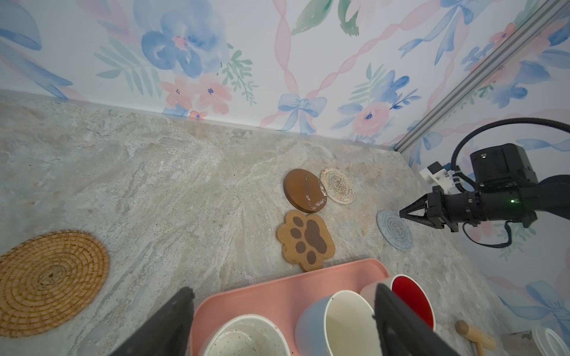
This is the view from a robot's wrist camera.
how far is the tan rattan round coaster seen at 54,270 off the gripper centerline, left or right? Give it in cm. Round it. left 27 cm
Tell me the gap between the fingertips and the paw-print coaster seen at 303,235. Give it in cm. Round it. 30 cm
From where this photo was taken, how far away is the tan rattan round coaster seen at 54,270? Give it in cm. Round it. 23 cm
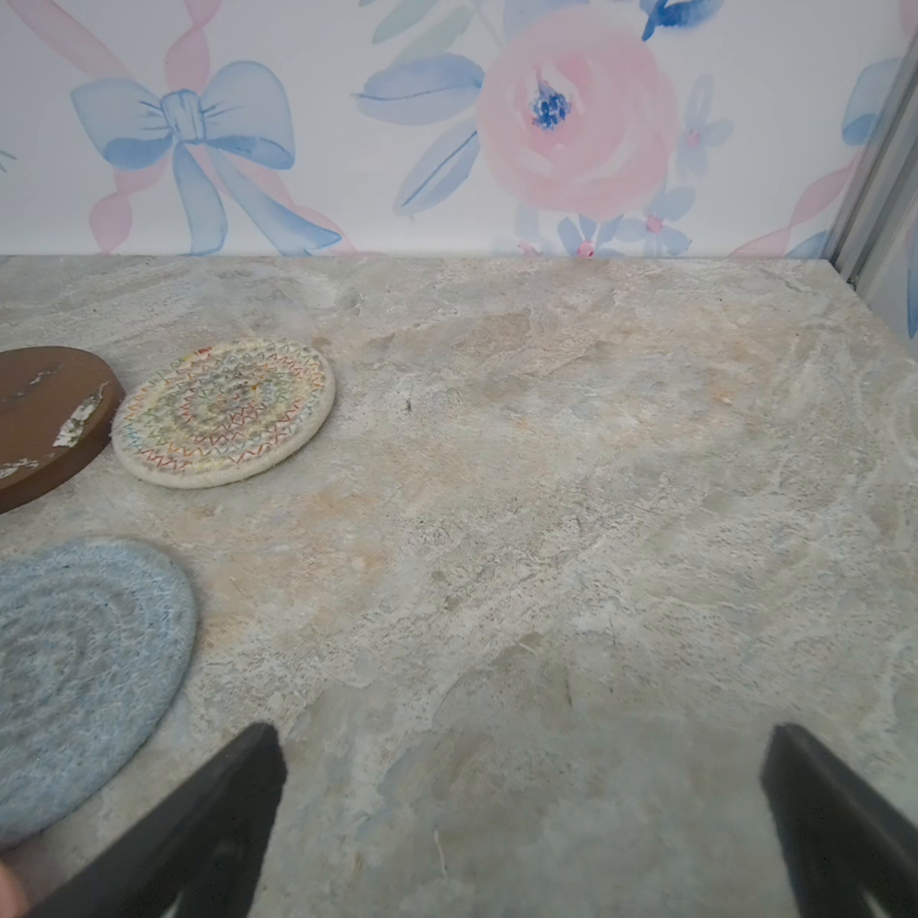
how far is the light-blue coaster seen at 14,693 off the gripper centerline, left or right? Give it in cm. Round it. left 18 cm
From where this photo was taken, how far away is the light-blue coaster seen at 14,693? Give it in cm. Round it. 18 cm
